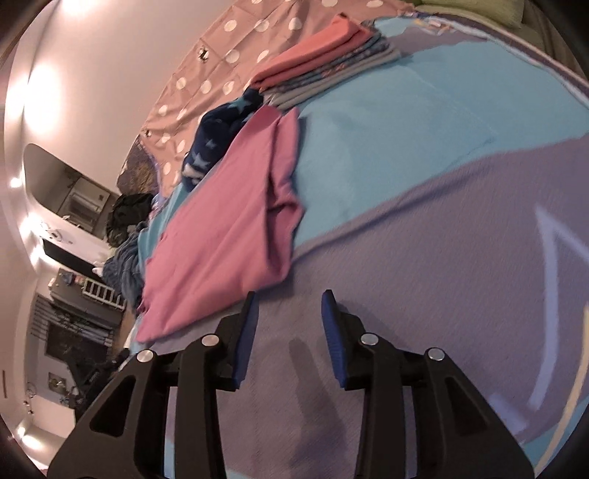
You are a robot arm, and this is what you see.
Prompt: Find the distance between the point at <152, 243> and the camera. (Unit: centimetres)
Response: about 93.7 cm

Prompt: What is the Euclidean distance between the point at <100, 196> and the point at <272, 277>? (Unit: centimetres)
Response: about 442.7 cm

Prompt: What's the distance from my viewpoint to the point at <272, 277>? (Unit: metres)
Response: about 0.162 m

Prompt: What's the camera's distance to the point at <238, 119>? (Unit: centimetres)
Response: about 42.4 cm

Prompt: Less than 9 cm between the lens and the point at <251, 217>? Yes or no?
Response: no

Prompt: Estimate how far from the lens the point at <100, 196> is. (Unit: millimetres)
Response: about 2907 mm

